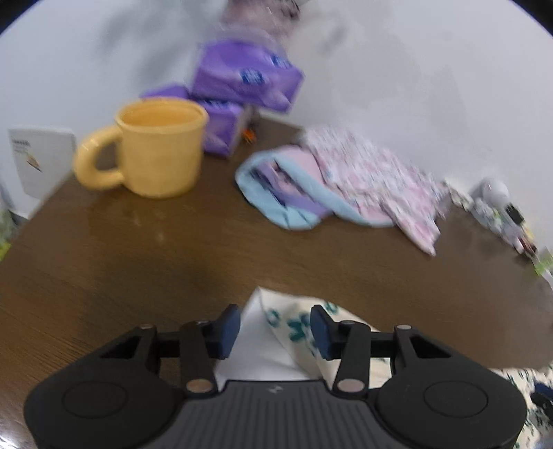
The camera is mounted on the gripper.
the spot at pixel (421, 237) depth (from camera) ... 0.33 metres
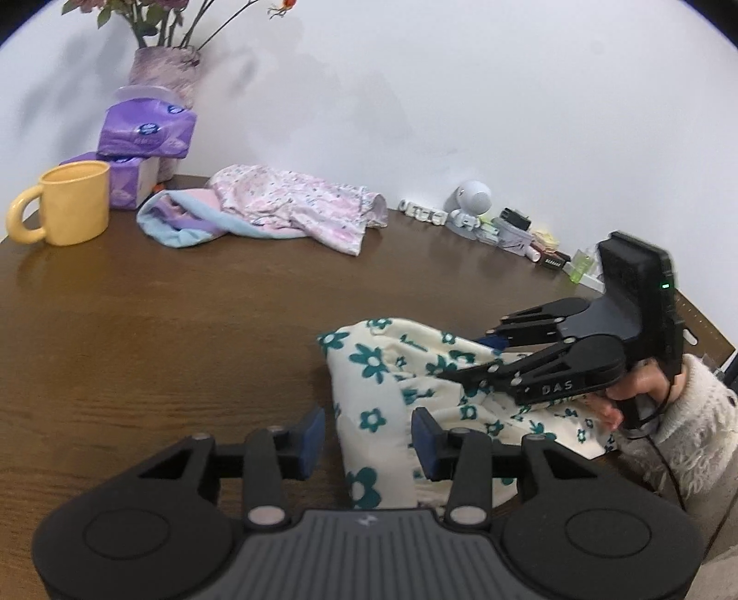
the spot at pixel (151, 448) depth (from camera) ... 0.16 metres
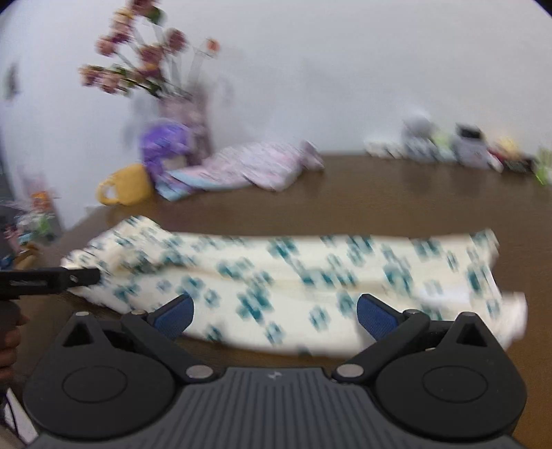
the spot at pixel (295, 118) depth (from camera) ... 0.68 metres
